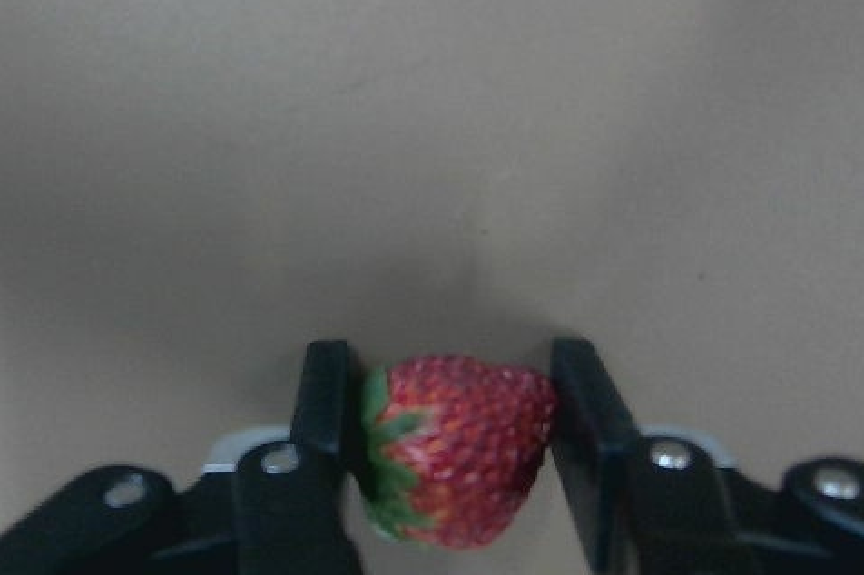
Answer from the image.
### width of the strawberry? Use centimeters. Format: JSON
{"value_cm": 2.8}

